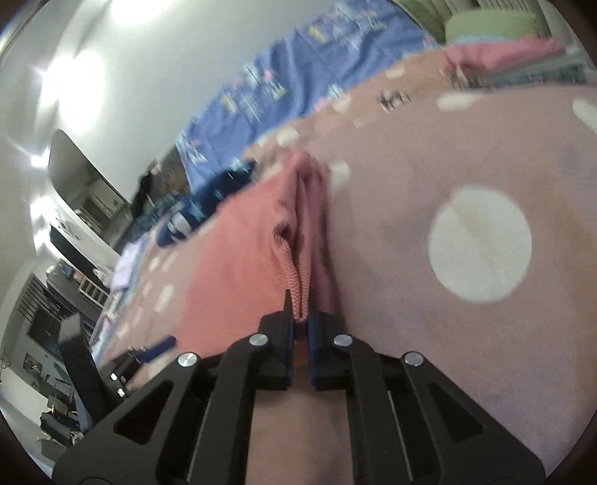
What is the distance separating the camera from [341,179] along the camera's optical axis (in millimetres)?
237

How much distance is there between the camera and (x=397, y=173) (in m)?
0.18

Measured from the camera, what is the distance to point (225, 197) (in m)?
0.52

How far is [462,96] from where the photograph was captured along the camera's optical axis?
0.566 feet

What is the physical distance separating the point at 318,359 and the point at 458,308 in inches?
3.02

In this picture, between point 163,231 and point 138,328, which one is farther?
point 163,231

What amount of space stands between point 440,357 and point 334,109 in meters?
0.66

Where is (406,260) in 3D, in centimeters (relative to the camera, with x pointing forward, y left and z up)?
(12.9, -6.6, -1.6)

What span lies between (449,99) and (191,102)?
4.710ft

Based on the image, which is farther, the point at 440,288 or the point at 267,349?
the point at 440,288

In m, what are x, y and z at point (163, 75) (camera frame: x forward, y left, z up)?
(1.009, 0.876, 1.032)

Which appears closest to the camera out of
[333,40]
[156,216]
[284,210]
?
[284,210]

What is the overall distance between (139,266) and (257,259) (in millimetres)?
909

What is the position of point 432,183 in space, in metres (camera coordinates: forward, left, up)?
(0.146, -0.099, 0.038)

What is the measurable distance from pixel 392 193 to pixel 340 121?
0.46 m

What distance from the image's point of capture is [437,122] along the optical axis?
18.1cm

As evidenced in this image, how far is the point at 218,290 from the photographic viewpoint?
197 mm

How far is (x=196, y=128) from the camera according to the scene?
1118 millimetres

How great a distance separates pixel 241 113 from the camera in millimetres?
1012

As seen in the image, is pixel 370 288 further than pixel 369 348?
Yes

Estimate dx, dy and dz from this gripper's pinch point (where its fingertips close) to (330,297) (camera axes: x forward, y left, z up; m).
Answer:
(0.018, -0.019, -0.005)

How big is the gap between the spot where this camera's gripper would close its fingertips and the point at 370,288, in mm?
44

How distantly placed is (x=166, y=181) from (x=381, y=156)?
147.3cm

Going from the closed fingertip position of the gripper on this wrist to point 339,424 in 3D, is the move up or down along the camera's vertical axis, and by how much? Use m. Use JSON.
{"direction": "down", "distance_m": 0.066}

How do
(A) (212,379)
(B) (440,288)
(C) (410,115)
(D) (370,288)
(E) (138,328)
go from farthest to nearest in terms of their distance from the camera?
(E) (138,328)
(C) (410,115)
(D) (370,288)
(B) (440,288)
(A) (212,379)

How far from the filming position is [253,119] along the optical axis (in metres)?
1.00

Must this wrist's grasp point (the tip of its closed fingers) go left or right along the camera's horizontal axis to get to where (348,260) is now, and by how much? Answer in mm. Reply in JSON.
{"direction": "right", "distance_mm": 34}
